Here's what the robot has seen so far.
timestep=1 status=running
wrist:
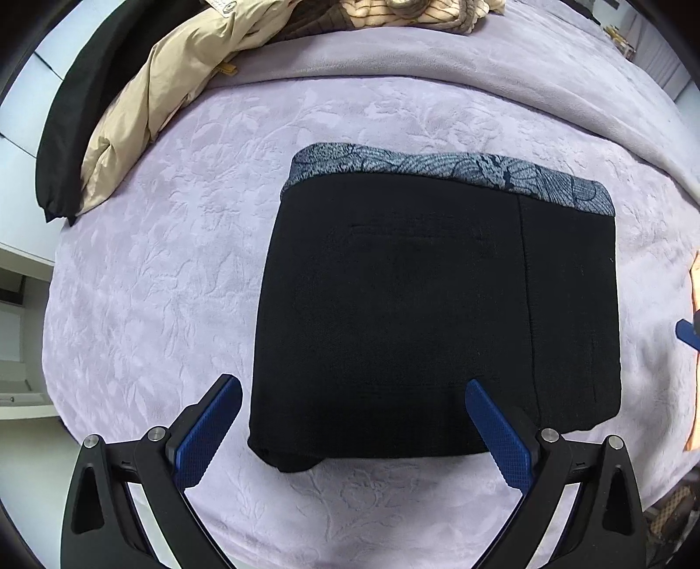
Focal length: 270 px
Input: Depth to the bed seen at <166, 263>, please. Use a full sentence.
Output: The range from the camera to the bed seen at <166, 263> is 22.4 centimeters.
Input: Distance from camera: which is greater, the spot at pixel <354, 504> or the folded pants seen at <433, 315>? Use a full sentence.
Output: Given the spot at pixel <354, 504> and the folded pants seen at <433, 315>, the farther one from the lens is the spot at pixel <354, 504>.
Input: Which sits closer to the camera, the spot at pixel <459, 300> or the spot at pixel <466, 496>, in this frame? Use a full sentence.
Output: Looking at the spot at pixel <459, 300> and the spot at pixel <466, 496>, the camera sits closer to the spot at pixel <459, 300>.
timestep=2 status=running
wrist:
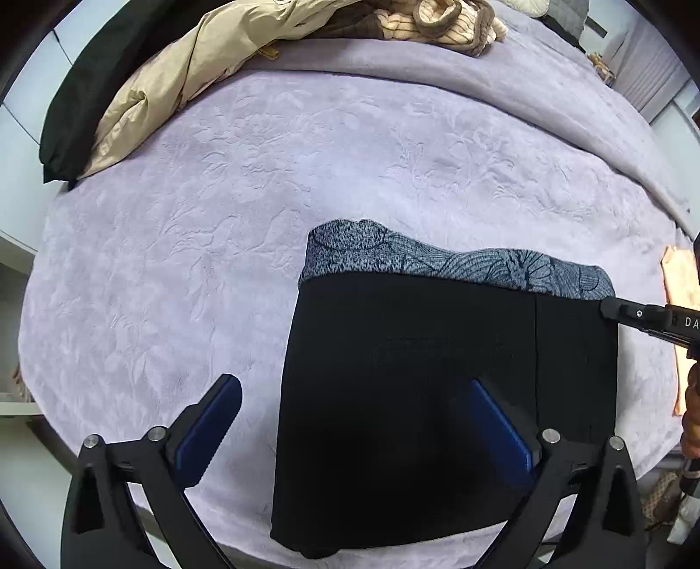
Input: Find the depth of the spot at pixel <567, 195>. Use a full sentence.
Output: The estimated depth of the spot at pixel <567, 195> from the camera is 23.9 centimeters.
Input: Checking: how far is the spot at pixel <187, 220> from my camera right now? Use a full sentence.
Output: From the lens, the spot at pixel <187, 220> is about 22.0 centimeters away.
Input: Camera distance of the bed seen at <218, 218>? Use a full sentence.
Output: The depth at the bed seen at <218, 218> is 22.1 centimeters.
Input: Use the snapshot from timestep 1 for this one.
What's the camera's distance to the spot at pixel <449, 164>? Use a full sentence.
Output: The spot at pixel <449, 164> lies at roughly 14.1 centimeters from the camera.
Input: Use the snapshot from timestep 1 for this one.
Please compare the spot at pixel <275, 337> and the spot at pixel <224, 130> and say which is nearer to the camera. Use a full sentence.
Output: In the depth comparison of the spot at pixel <275, 337> and the spot at pixel <224, 130>, the closer one is the spot at pixel <275, 337>.
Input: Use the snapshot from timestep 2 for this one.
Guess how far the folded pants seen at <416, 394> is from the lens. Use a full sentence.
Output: The folded pants seen at <416, 394> appear at a camera distance of 13.0 centimeters.
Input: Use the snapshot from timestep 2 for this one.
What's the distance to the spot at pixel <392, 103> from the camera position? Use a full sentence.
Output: The z-distance from the camera to the spot at pixel <392, 103> is 25.8 centimeters.
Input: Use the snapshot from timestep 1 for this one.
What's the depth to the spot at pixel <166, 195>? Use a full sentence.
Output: The depth at the spot at pixel <166, 195> is 23.9 centimeters.
